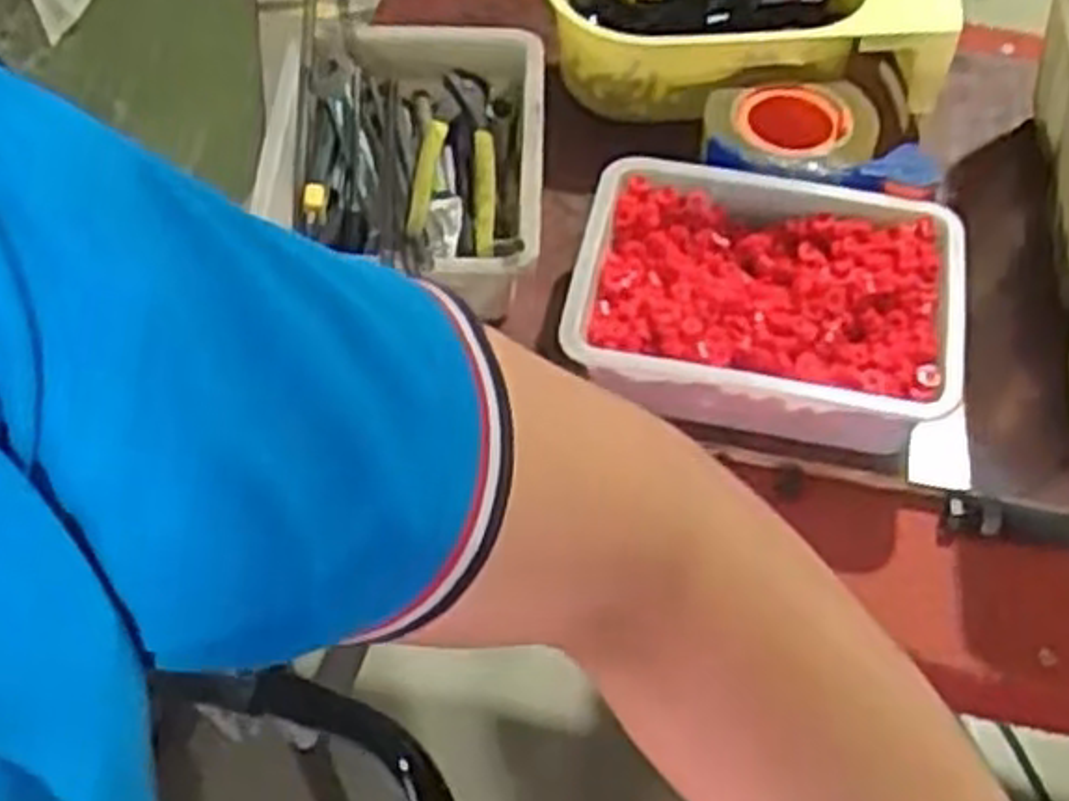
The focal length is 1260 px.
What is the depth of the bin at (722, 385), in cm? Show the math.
Opposite edges: (572, 270), (966, 341)
True span ≈ 25.4 cm
Span in the image = √((966 − 572)² + (341 − 270)²) = 400 px
Distance from the camera = focal length × true span / span in the image = 1260 × 25.4 / 400 = 80.0 cm
